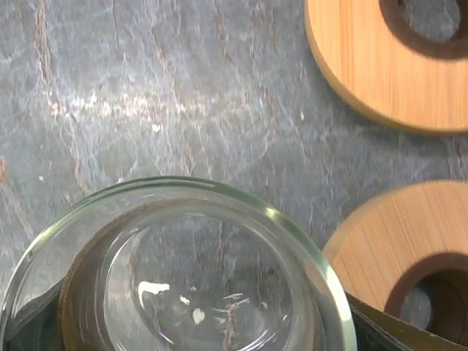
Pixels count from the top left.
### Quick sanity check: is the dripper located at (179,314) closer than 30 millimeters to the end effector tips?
No

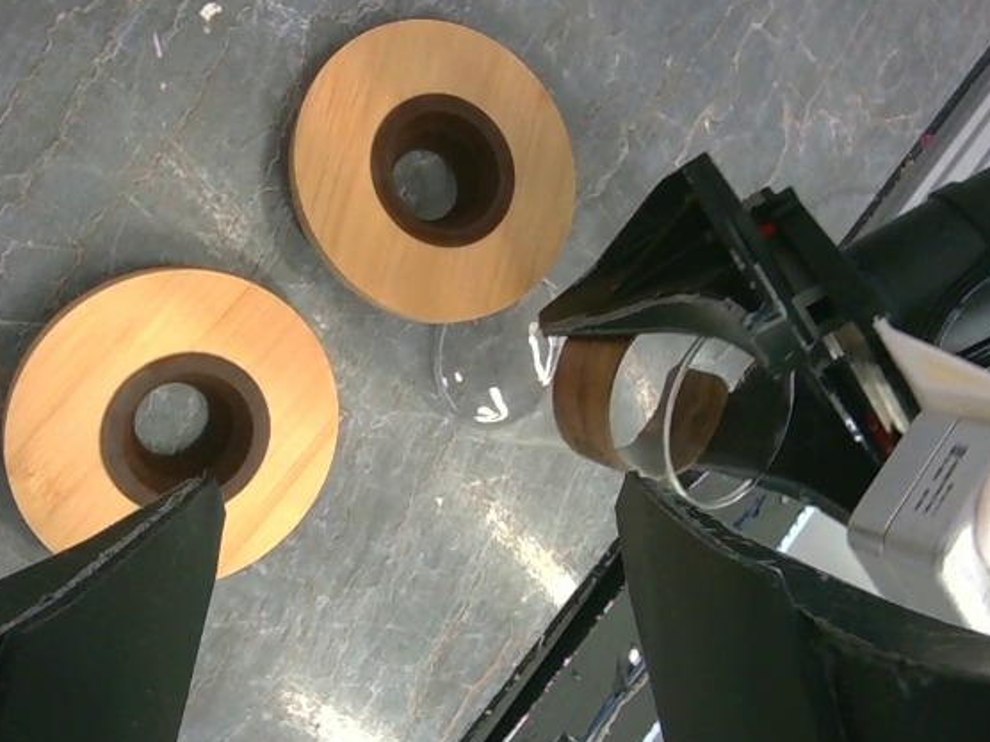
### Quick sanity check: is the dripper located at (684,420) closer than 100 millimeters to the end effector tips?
No

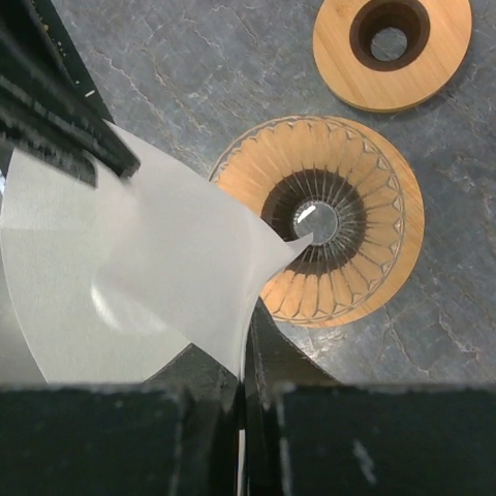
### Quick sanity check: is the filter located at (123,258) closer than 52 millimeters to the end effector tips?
Yes

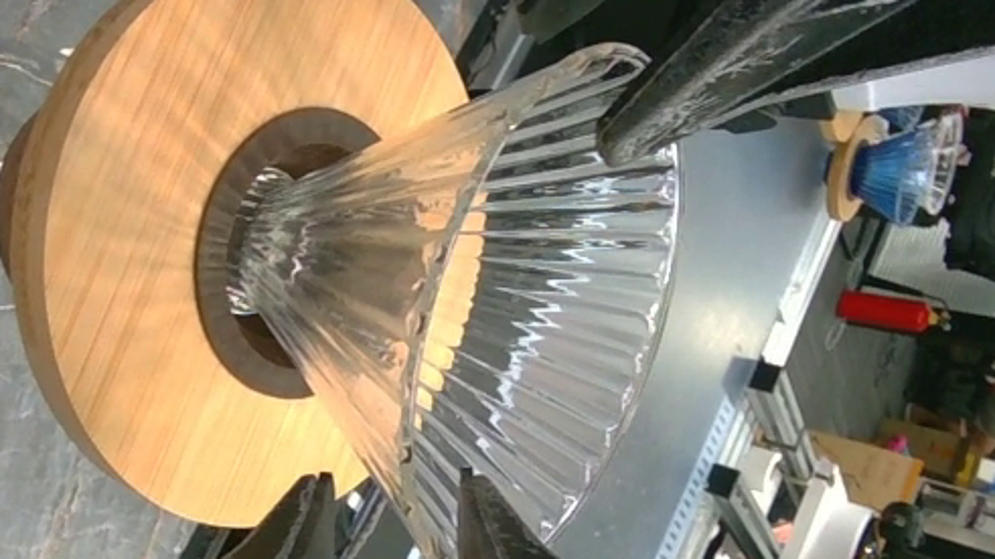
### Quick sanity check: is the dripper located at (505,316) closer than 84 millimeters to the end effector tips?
Yes

